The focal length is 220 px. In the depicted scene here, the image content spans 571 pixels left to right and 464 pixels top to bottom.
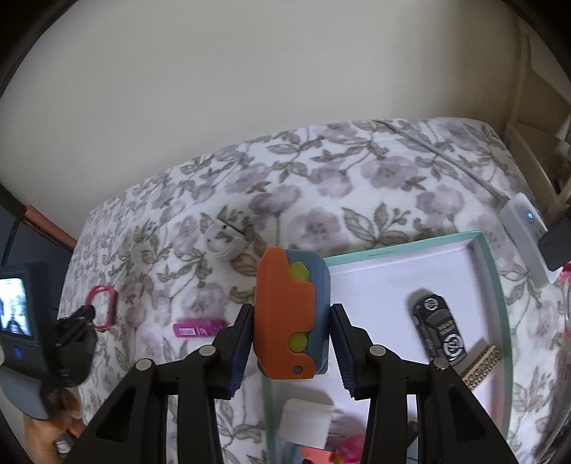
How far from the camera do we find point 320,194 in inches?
10.51

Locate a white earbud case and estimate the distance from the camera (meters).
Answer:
(225, 243), 0.282 meters

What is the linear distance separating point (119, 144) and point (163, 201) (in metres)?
0.24

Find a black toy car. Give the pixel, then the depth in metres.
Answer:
(441, 328), 0.138 metres

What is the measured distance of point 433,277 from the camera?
0.597 ft

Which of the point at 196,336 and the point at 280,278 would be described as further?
the point at 196,336

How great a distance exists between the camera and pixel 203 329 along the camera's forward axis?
227 mm

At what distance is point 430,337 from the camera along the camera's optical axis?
0.476 ft

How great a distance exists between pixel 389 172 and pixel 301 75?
211 millimetres

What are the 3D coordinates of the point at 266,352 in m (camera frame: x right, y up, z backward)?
(-0.011, -0.049, -0.099)

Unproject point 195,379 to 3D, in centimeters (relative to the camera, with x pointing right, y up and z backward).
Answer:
(-3.1, -4.1, -5.8)

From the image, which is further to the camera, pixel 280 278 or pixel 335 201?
pixel 335 201

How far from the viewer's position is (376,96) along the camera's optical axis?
0.917ft

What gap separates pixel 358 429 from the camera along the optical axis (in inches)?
5.67

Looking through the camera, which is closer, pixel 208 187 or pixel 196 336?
pixel 196 336

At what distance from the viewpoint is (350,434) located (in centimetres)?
14.4

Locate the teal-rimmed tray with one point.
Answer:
[493,271]

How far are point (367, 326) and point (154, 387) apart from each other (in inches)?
7.02

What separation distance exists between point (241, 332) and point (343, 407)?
145 millimetres

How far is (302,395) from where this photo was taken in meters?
0.18
